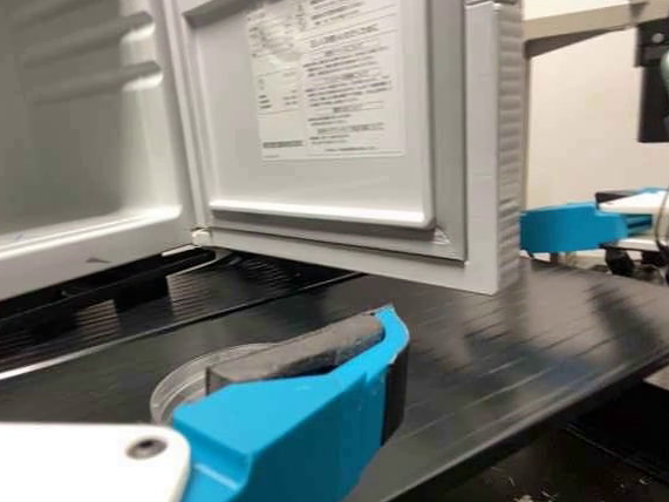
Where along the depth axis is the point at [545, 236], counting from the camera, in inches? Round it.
14
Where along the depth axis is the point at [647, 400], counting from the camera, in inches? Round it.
17
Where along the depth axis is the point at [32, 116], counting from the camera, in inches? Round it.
25
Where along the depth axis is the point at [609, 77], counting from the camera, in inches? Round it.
43
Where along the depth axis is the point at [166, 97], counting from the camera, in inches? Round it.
20
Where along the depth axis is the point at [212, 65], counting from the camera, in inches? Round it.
18
